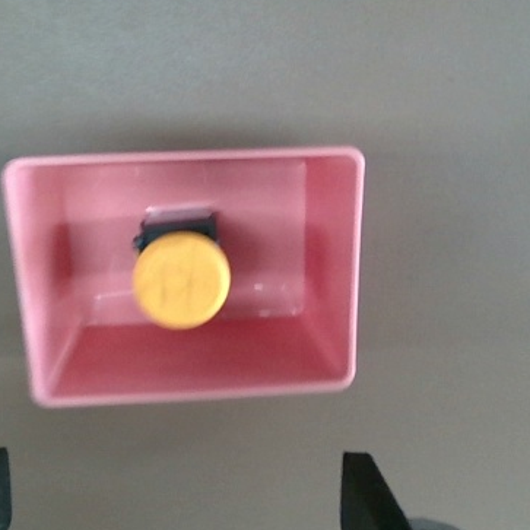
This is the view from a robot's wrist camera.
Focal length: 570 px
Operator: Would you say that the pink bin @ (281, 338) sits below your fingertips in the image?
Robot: no
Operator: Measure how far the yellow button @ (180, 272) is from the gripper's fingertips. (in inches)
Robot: 3 inches
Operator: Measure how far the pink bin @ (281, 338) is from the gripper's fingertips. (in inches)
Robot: 6 inches
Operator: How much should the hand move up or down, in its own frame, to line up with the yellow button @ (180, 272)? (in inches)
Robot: 2 inches up
